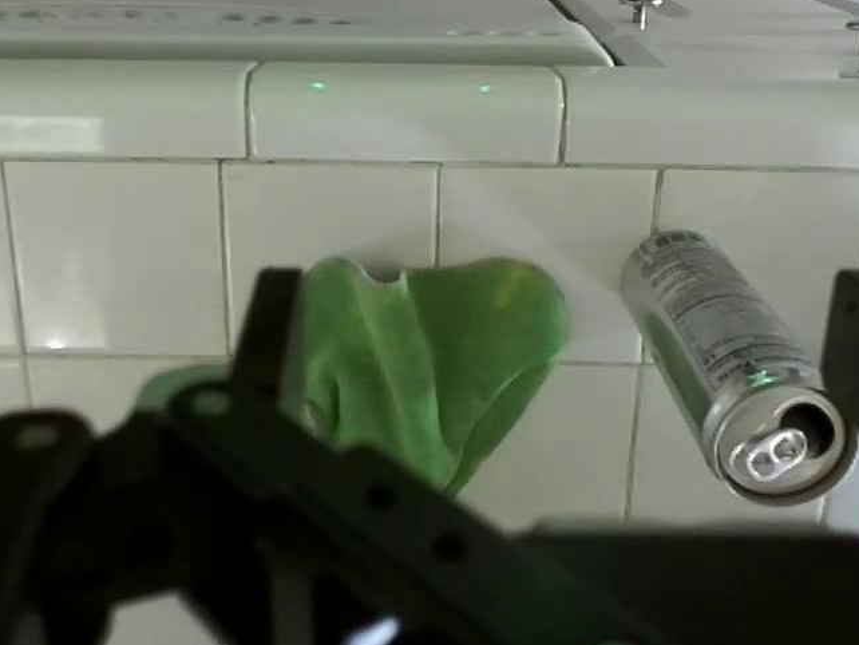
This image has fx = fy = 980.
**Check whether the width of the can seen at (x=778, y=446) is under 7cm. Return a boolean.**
true

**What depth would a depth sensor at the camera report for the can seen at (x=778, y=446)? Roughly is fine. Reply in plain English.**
It's about 36cm away.

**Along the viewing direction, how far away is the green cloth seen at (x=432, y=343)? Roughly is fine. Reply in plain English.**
I'd estimate 50cm.

